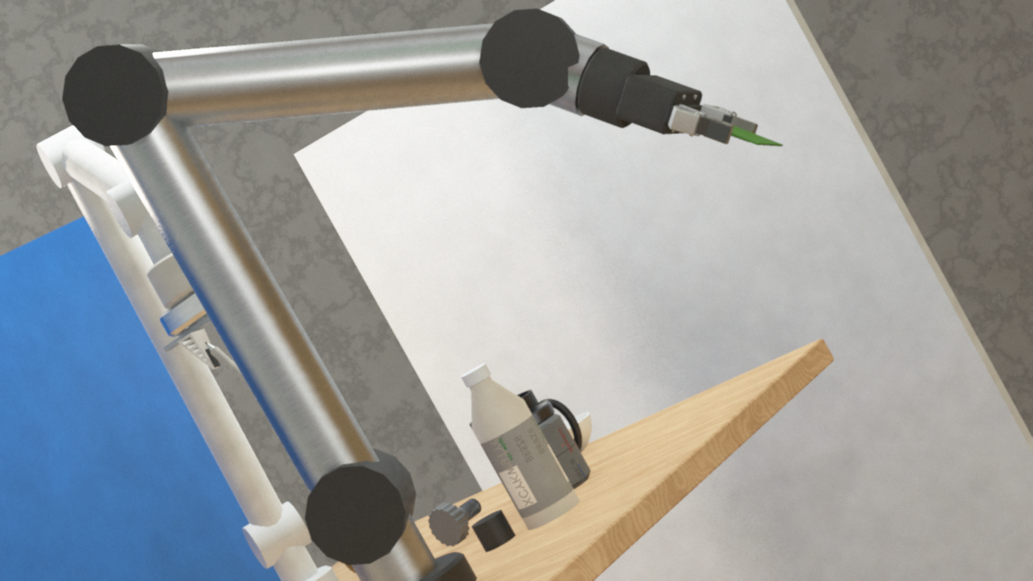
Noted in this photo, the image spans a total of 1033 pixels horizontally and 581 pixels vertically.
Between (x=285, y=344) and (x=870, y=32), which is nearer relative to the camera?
(x=285, y=344)

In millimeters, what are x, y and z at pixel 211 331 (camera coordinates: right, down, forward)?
(-636, 85, 5287)

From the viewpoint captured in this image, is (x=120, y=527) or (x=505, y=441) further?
(x=120, y=527)

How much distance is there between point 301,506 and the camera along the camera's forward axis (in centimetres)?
530.8

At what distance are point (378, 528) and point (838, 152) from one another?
0.955m

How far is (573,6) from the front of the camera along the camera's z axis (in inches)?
129.22

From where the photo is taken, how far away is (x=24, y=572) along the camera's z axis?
118.64 inches

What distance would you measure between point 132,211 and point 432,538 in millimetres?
602

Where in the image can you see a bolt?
(453, 521)

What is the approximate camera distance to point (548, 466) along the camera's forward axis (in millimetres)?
2678

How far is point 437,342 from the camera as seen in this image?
355.8cm

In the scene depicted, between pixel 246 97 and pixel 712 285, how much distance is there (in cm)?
98.7

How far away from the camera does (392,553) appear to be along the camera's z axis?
8.240 feet

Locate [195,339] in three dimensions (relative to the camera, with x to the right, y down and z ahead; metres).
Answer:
(-0.342, 0.052, 2.700)

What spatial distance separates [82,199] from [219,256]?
1.517 feet

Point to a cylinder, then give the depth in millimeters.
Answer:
[493, 530], 2695 millimeters

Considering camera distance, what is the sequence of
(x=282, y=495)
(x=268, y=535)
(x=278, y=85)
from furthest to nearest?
(x=282, y=495)
(x=268, y=535)
(x=278, y=85)

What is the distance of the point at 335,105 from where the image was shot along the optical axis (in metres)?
2.523

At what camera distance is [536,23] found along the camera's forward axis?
8.242ft
